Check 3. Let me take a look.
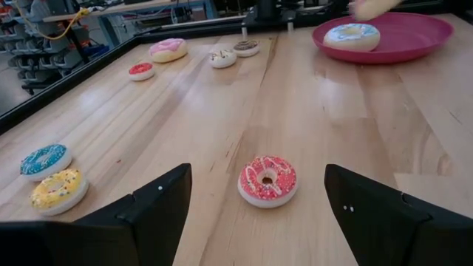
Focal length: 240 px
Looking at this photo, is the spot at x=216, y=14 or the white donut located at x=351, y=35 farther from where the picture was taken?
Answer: My answer is the spot at x=216, y=14.
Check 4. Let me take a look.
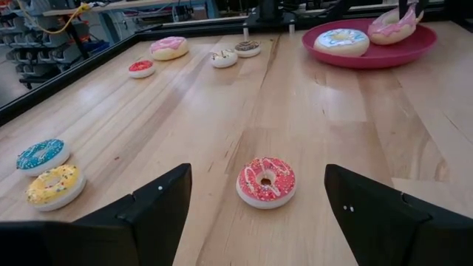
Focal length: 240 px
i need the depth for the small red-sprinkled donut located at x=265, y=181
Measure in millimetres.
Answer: That's 203 mm.
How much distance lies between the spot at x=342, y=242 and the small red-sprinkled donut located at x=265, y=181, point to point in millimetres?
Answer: It's about 72 mm.
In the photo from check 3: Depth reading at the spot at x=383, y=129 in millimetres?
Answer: Somewhere near 235 mm.
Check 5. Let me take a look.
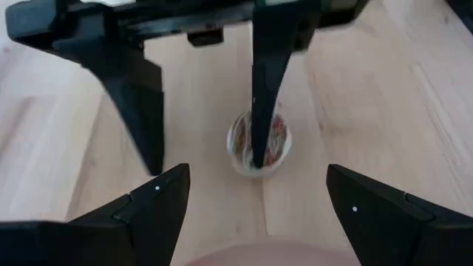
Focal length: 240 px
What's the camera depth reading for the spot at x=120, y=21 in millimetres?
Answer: Looks like 117 mm.
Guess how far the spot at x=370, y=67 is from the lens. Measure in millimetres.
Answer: About 203 mm.
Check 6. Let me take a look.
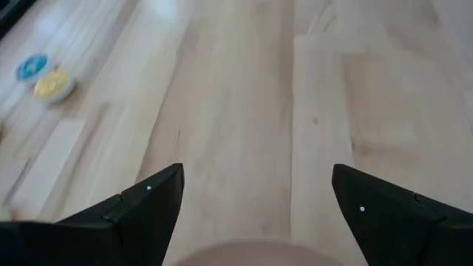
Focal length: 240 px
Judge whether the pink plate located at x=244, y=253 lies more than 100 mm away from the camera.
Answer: yep
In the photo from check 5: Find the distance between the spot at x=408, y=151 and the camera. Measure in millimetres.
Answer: 163 mm, roughly.
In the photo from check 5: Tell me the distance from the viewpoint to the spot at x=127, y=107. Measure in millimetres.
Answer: Its depth is about 132 mm.
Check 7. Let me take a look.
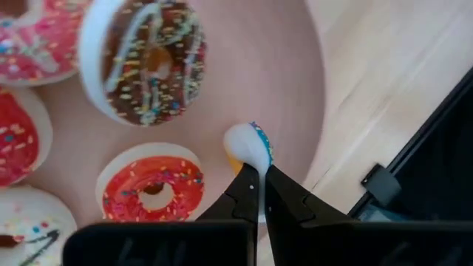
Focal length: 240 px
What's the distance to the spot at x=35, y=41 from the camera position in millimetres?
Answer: Somewhere near 66 mm.
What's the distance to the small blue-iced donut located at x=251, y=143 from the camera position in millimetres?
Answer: 104 mm or so.
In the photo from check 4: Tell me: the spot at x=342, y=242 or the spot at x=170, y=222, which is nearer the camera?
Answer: The spot at x=170, y=222, I think.
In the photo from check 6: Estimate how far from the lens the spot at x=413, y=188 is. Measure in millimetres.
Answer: It's roughly 162 mm from the lens.
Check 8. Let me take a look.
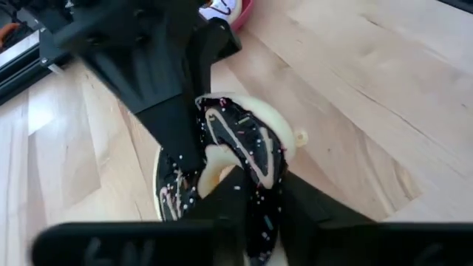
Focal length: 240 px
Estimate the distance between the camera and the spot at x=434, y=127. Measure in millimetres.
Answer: I'd say 175 mm.
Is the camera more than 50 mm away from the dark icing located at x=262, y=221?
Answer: yep
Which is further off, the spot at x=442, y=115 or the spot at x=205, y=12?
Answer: The spot at x=205, y=12, it's more distant.
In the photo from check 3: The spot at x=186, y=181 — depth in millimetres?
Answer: Roughly 97 mm from the viewpoint.
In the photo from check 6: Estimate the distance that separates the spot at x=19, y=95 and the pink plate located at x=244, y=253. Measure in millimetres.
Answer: It comes to 370 mm.
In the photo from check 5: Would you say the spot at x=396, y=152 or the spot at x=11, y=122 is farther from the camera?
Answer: The spot at x=11, y=122 sits farther back.
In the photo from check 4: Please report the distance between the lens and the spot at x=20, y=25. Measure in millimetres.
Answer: Around 2473 mm.
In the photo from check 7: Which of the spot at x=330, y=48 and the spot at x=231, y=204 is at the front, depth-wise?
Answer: It looks like the spot at x=231, y=204 is nearer.
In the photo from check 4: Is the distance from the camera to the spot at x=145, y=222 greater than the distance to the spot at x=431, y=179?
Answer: nope
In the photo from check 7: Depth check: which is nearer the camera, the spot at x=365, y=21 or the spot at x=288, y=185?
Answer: Looks like the spot at x=288, y=185.
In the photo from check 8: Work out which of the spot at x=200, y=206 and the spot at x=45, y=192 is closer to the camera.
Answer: The spot at x=200, y=206 sits closer.
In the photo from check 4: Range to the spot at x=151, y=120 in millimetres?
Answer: Around 317 mm.
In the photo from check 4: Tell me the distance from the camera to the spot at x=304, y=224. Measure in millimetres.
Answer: I'd say 173 mm.
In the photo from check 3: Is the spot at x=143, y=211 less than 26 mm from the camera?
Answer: nope
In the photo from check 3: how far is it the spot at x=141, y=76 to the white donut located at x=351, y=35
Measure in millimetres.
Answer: approx 358 mm
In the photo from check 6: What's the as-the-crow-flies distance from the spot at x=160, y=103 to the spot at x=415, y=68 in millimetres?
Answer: Around 245 mm, point to point.
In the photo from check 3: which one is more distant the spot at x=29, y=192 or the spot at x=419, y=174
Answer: The more distant is the spot at x=29, y=192.
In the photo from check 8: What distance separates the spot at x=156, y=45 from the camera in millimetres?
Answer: 97 mm.
